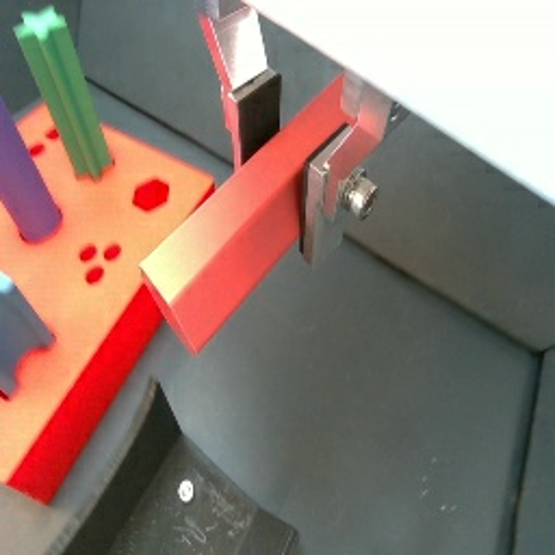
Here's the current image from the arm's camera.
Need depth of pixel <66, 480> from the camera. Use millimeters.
243 mm
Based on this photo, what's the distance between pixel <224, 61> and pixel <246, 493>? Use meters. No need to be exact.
0.21 m
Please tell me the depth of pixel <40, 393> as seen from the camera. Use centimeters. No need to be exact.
22 cm
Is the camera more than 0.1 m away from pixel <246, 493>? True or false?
true
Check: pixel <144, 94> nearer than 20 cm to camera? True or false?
false
